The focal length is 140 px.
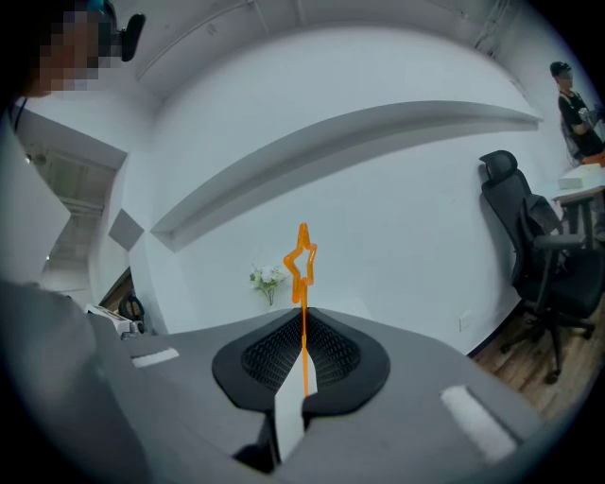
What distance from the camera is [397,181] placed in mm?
549

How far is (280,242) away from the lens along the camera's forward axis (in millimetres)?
632

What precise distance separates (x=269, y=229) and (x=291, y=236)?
11.1 cm

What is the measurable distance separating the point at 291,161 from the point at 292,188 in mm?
148

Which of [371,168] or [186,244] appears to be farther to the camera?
[186,244]

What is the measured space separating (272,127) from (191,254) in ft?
2.70

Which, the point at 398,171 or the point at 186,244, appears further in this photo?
the point at 186,244

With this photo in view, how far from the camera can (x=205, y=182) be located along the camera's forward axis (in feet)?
1.78

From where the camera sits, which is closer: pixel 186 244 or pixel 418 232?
pixel 418 232

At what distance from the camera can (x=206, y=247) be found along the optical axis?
2.339 ft

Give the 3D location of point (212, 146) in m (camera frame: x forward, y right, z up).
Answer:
(0.522, -0.422, 0.431)

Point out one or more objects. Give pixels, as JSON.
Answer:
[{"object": "star stick", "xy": [302, 259]}]

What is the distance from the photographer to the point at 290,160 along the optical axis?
64.5 centimetres

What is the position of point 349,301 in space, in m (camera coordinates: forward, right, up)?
(0.557, 0.191, -0.259)

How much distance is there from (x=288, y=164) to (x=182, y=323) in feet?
3.71

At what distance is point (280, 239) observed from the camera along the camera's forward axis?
63.3cm

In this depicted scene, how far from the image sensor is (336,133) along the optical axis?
555mm

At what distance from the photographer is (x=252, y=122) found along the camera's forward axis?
509 millimetres
